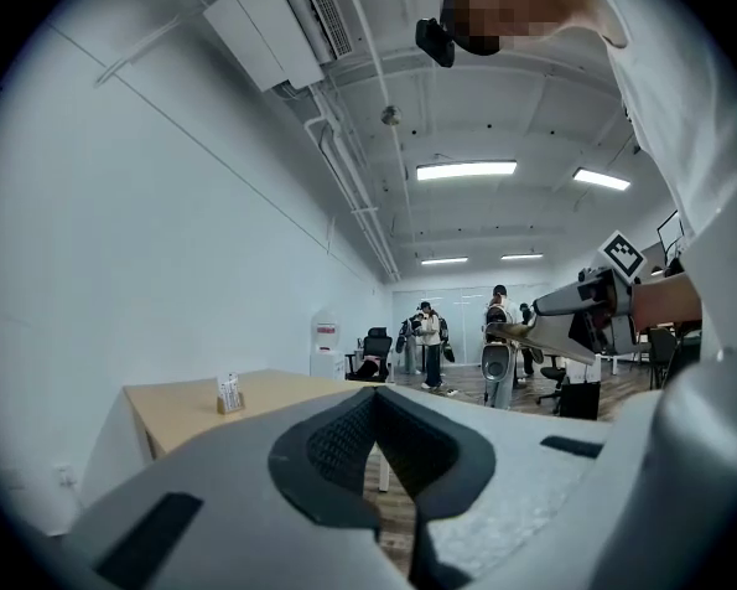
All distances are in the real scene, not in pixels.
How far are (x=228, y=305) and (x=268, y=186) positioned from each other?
109.0 cm

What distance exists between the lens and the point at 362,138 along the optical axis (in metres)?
2.23

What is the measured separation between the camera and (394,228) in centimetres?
481.8

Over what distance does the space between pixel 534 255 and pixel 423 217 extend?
3953 mm

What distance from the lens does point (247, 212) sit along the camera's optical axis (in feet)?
4.02

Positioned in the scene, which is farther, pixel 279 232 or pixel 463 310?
pixel 463 310

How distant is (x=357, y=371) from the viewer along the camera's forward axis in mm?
2645

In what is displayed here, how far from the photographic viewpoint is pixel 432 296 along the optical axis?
5548 millimetres

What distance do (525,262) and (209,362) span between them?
7.41 m

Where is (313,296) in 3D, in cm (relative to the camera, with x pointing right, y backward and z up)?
(-63.8, -214.8, -2.1)

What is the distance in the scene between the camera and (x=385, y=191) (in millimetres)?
3506

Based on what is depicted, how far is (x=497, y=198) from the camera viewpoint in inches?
133.76

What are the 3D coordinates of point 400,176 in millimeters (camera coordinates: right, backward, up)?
(584, -3085, 2175)

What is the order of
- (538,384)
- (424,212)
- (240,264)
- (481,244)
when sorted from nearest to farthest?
(240,264) < (538,384) < (424,212) < (481,244)

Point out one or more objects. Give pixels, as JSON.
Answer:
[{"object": "table", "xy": [182, 407]}]

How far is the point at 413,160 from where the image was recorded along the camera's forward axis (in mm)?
2623

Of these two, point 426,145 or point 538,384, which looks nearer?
point 426,145

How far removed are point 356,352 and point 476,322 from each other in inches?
156.76
